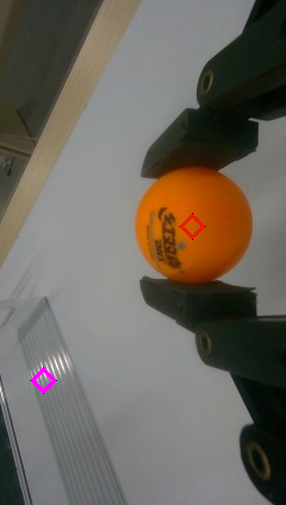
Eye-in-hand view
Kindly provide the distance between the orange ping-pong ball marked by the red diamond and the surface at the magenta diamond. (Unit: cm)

31.9

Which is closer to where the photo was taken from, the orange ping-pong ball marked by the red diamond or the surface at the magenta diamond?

orange ping-pong ball marked by the red diamond

